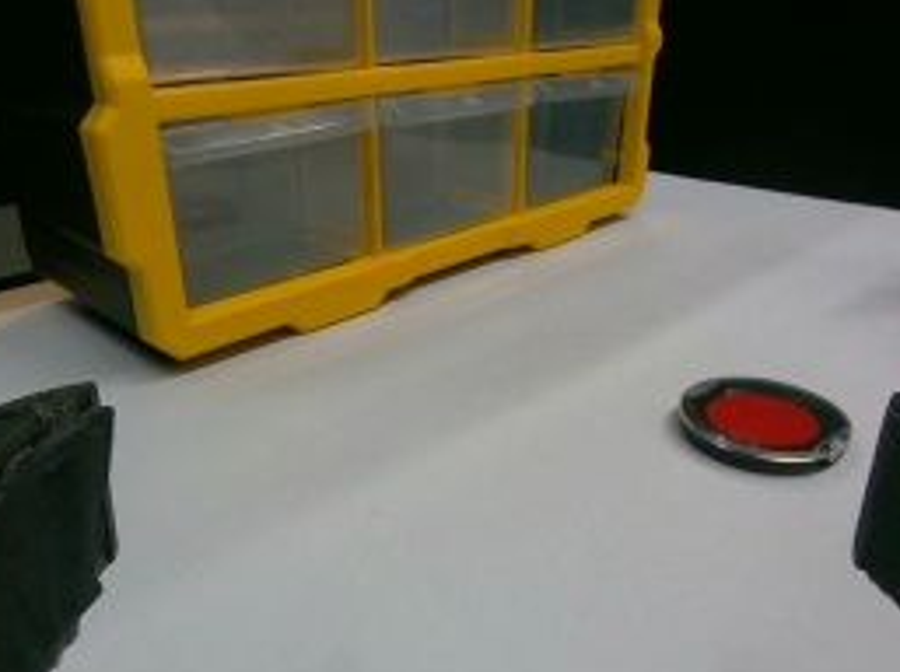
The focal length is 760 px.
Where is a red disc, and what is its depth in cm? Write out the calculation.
Position in the image: (765, 421)
Edges: (709, 420), (817, 420)
Apparent size = 817 - 709 = 108 px
Actual size ~ 4.1 cm
Depth = focal length * actual size / apparent size = 760 * 4.1 / 108 = 28.9 cm
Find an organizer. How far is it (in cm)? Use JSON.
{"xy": [355, 127], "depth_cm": 36.9}
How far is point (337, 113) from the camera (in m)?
0.36
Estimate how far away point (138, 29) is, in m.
0.29
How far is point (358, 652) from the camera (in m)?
0.20
